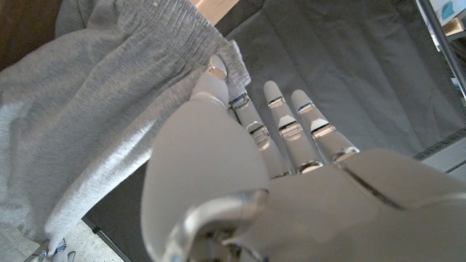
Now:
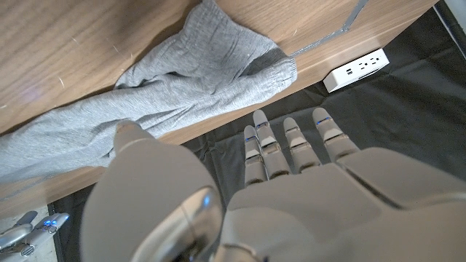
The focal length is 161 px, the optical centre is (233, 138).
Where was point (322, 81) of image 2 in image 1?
out of view
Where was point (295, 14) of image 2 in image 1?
out of view
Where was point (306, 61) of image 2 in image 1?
out of view
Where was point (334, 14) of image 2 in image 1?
out of view
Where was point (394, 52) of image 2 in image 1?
out of view
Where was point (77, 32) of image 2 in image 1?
out of view
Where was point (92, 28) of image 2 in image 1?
out of view
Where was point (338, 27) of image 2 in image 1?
out of view
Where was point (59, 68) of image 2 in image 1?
out of view
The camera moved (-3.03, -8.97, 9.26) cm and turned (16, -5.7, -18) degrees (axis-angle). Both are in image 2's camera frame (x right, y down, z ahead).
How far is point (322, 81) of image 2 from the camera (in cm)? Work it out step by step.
Match in image 1: out of view, so can't triangulate
Depth by eye ≈ 54.2 cm
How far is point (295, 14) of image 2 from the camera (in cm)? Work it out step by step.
Match in image 1: out of view, so can't triangulate
Depth by eye ≈ 20.0 cm
